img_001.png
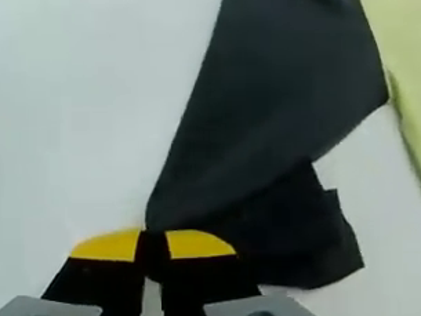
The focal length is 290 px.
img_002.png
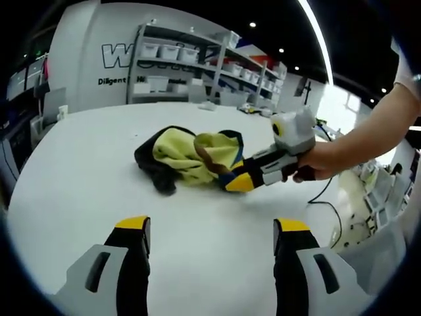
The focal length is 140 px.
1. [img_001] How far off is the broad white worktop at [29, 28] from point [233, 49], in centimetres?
As the crow flies, point [233, 49] to the broad white worktop at [29, 28] is 13.0 centimetres.
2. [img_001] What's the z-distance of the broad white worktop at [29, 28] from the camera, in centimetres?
The picture puts the broad white worktop at [29, 28] at a depth of 14.7 centimetres.
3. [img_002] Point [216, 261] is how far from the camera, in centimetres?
The camera is separated from point [216, 261] by 15.1 centimetres.
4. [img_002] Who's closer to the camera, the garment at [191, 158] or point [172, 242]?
Looking at the garment at [191, 158] and point [172, 242], the camera sits closer to point [172, 242].
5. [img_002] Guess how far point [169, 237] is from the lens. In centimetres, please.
The camera sees point [169, 237] at a depth of 17.0 centimetres.
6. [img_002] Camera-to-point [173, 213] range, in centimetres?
The depth of point [173, 213] is 21.1 centimetres.
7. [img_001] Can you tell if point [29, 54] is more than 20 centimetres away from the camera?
nope
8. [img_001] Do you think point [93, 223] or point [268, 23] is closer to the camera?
Of point [93, 223] and point [268, 23], the camera is closer to point [93, 223].
